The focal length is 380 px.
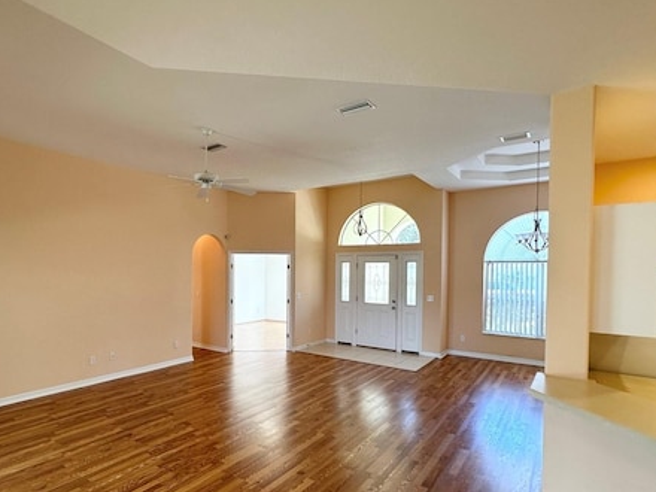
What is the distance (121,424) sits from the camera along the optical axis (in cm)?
369

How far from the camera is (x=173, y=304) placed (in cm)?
624

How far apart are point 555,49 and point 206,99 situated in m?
2.41

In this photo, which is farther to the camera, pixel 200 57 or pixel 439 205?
pixel 439 205

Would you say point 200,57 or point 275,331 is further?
point 275,331

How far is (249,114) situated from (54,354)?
4.06 meters

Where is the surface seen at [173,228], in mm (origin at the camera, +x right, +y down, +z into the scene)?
(-2741, -285, 6313)

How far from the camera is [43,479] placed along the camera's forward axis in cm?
258

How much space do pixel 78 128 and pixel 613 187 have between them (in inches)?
230

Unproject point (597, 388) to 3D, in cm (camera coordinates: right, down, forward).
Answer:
(152, 84, 239)

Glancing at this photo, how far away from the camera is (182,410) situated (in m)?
4.18

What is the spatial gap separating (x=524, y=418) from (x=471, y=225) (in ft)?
13.4

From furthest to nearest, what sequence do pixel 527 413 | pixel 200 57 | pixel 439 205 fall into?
pixel 439 205
pixel 527 413
pixel 200 57

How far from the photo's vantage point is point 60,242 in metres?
4.65

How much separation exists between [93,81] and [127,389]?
3.97m

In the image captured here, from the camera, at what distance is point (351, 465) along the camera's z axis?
322 cm

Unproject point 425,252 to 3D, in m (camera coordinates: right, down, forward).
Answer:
(1.81, 0.18, 7.82)

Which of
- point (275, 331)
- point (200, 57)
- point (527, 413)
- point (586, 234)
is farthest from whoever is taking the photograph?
point (275, 331)

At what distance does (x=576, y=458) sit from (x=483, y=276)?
569 cm

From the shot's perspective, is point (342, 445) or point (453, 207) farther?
point (453, 207)

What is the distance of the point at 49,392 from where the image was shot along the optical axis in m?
4.38

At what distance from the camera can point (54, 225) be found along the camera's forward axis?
15.1 feet

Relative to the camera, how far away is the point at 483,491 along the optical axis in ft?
9.86
